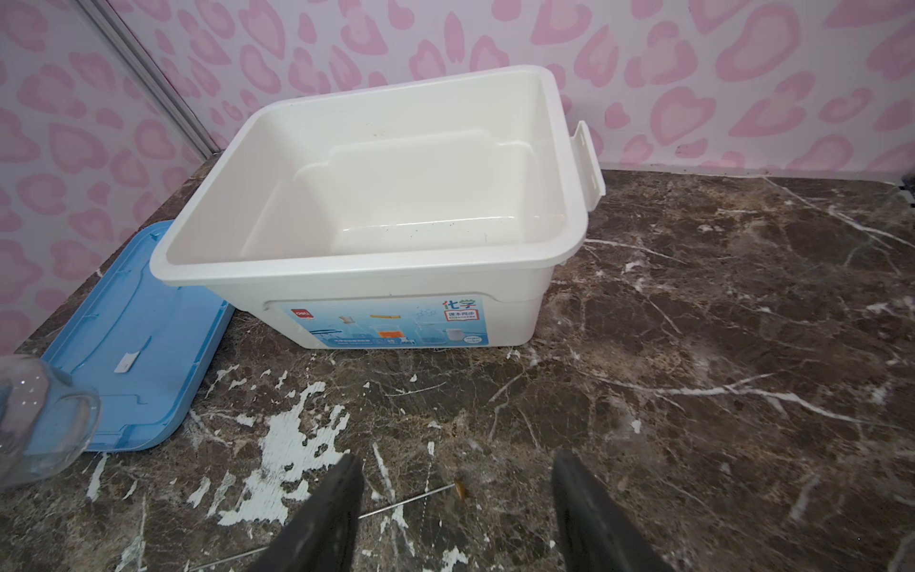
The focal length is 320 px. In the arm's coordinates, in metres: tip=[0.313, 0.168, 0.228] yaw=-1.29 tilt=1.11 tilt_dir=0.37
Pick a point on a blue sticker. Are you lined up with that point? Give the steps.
Blue sticker: at (430, 320)
Spot straight below the gripper: (496, 513)
Gap right in the picture ≈ -0.043 m
Gap up in the picture ≈ 0.133 m
Picture right, in the arm's axes = (cos(yaw), sin(yaw)) = (cos(-1.29), sin(-1.29)) = (0.277, -0.961)
Picture up, in the arm's axes = (-sin(yaw), cos(yaw)) = (0.961, 0.277)
Move = gap right × picture right + gap up × picture up = -0.043 × (0.277, -0.961) + 0.133 × (0.961, 0.277) = (0.116, 0.078) m
New position = tip + move = (0.313, 0.168) + (0.116, 0.078) = (0.429, 0.246) m
Length of the move = √(0.116² + 0.078²) = 0.140 m
Lined up (within 0.02 m)? 0.140 ≥ 0.02, so no
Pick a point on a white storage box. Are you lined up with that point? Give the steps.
White storage box: at (382, 219)
Spot straight below the gripper: (496, 513)
Gap right in the picture ≈ -0.130 m
Gap up in the picture ≈ 0.326 m
Picture right, in the arm's axes = (cos(yaw), sin(yaw)) = (cos(-1.29), sin(-1.29)) = (0.277, -0.961)
Picture up, in the arm's axes = (-sin(yaw), cos(yaw)) = (0.961, 0.277)
Move = gap right × picture right + gap up × picture up = -0.130 × (0.277, -0.961) + 0.326 × (0.961, 0.277) = (0.277, 0.215) m
New position = tip + move = (0.313, 0.168) + (0.277, 0.215) = (0.590, 0.383) m
Length of the move = √(0.277² + 0.215²) = 0.351 m
Lined up (within 0.02 m)? 0.351 ≥ 0.02, so no
